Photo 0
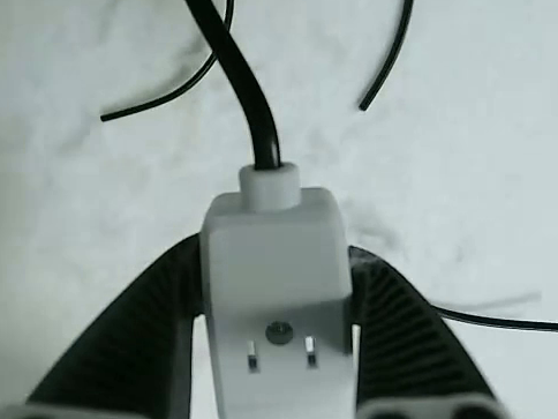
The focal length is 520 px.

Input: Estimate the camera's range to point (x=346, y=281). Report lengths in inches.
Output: about 4.6in
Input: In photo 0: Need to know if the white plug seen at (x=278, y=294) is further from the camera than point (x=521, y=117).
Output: no
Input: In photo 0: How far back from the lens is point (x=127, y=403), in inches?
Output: about 3.3in
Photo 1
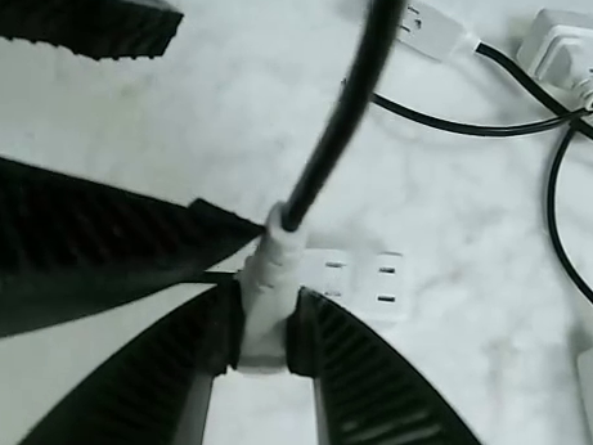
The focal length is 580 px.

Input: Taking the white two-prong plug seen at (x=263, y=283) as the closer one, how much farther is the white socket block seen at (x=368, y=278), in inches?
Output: about 5.1in
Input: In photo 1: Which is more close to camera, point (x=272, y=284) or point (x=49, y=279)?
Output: point (x=49, y=279)
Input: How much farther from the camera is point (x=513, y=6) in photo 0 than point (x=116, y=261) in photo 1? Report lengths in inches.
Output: 6.9in
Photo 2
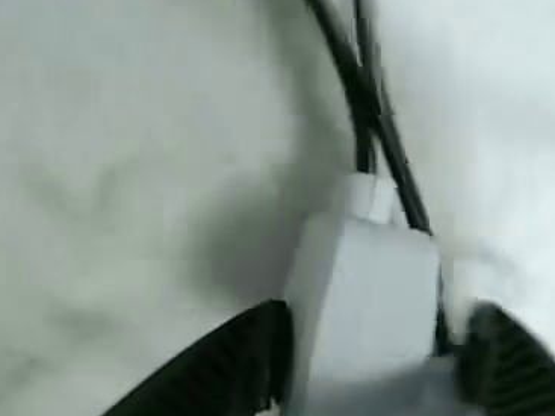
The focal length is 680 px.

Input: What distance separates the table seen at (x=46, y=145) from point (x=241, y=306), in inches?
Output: about 1.7in
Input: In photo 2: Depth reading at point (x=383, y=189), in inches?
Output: about 4.5in
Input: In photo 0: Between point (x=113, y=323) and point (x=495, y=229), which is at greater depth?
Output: point (x=495, y=229)
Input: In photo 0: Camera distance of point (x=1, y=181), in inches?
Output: about 9.5in
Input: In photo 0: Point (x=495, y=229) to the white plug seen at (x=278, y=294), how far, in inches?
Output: about 8.1in
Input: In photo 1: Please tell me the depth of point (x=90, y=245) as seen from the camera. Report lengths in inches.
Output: about 3.2in
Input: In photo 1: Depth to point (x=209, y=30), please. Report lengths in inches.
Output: about 11.8in
